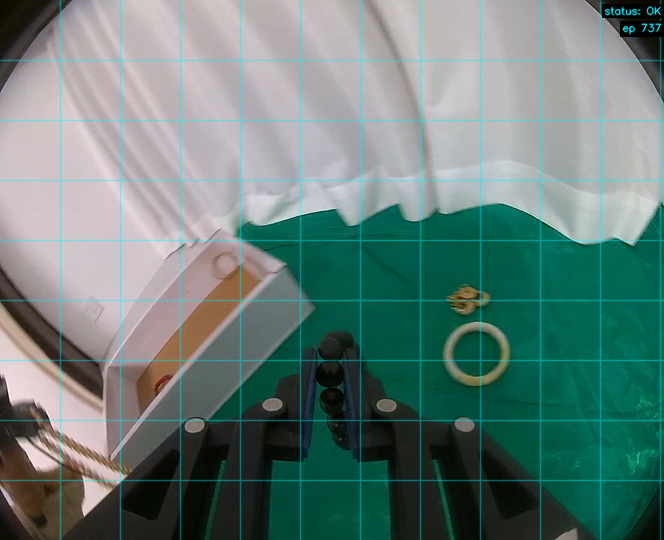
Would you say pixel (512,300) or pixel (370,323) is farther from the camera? The more distant is pixel (370,323).
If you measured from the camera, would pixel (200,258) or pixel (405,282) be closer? The nearer one is pixel (405,282).
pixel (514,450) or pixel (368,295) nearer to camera The closer one is pixel (514,450).
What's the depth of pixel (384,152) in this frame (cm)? Close to 38.5 cm.
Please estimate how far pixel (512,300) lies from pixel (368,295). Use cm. About 21.0 cm, straight-line.
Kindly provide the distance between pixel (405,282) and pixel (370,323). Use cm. I'd say 8.3 cm.
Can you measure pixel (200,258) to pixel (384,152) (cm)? approx 45.6 cm
